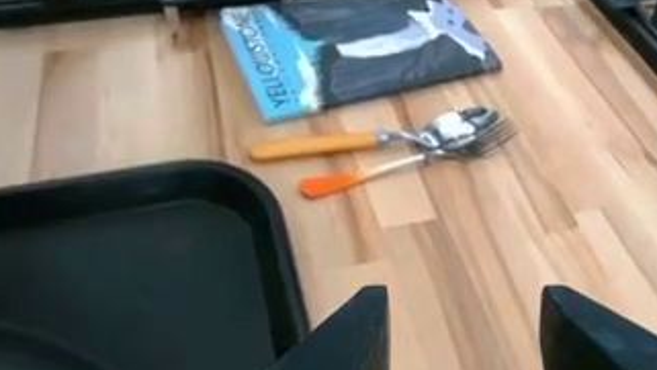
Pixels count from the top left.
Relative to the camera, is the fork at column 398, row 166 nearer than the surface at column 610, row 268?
No

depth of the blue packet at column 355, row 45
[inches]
Roughly 24.3 inches.

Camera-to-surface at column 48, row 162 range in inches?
Maybe 20.6 inches.

